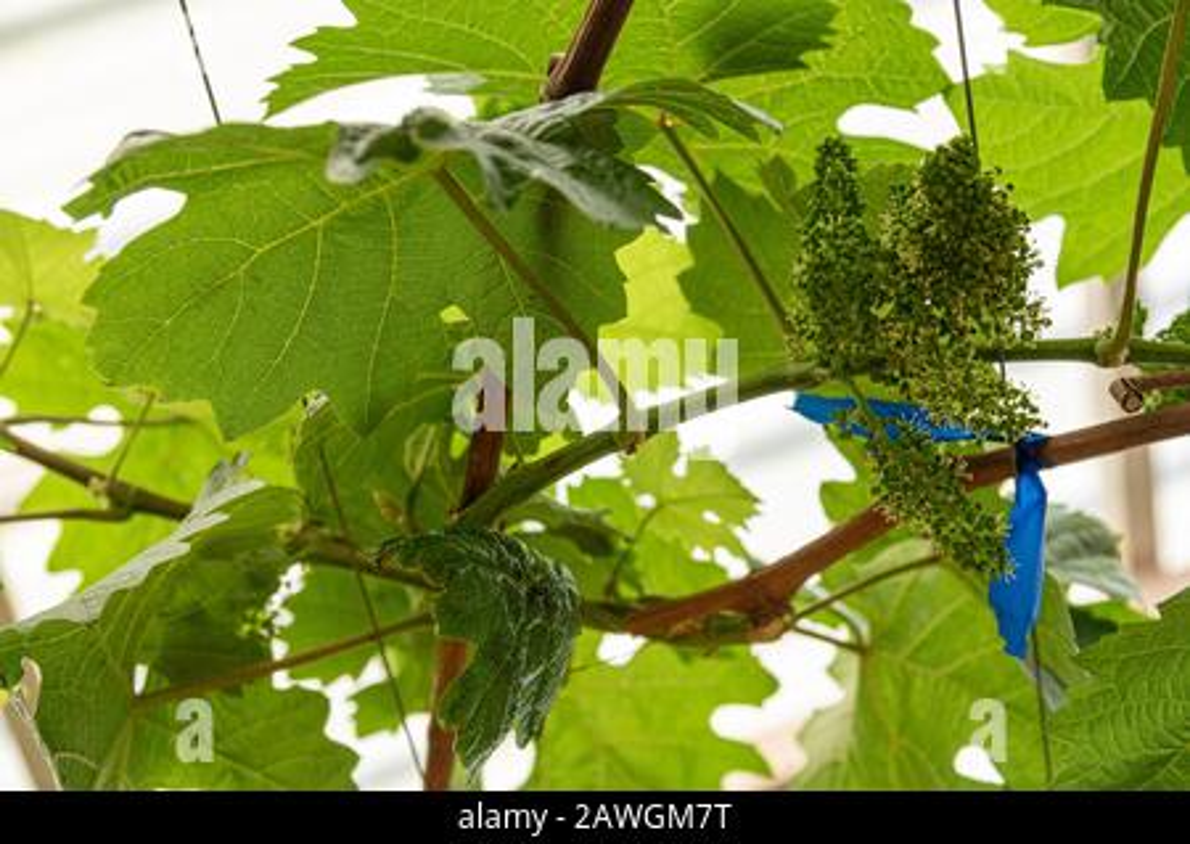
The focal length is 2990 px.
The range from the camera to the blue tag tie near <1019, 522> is 87.6 centimeters.
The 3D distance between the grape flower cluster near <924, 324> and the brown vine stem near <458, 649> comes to 23.4 centimeters.
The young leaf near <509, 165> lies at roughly 72.9 centimeters from the camera.
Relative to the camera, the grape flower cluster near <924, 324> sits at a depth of 80.0 centimeters.
